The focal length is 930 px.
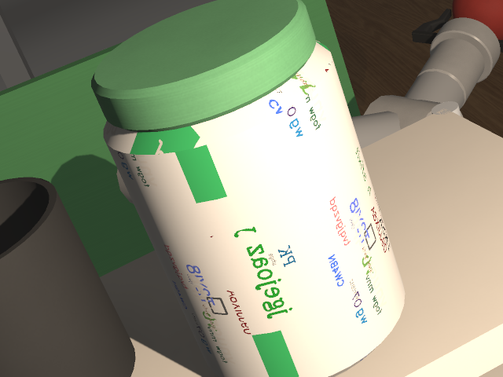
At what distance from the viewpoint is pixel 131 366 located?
1.227 ft

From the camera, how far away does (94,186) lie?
133.4 centimetres

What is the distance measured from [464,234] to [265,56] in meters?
0.143

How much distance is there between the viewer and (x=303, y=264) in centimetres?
30.3

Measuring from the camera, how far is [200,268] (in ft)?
1.008

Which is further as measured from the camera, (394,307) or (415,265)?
(415,265)

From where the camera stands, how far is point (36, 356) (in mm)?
335

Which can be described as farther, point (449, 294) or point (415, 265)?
point (415, 265)

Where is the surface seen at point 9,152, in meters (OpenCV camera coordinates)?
(-0.334, -0.049, 1.286)

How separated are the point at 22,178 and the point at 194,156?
11.9 cm

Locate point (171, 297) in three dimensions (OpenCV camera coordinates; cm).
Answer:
(-3.5, 4.8, 41.2)

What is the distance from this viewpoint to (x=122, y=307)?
16.48 inches

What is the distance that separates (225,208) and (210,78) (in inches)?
1.66

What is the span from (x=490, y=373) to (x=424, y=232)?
0.486 ft

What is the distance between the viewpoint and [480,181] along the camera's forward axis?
1.346 ft

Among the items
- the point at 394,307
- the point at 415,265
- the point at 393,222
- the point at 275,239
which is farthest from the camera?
the point at 393,222

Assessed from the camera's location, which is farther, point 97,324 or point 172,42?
point 97,324

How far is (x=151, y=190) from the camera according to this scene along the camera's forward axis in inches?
11.72

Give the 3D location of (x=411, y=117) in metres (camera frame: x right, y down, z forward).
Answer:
(0.152, -0.068, 0.888)

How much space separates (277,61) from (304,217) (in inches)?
2.01

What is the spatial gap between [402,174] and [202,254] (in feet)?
0.535

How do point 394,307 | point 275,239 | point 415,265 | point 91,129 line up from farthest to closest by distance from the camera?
point 91,129, point 415,265, point 394,307, point 275,239

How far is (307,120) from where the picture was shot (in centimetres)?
28.9
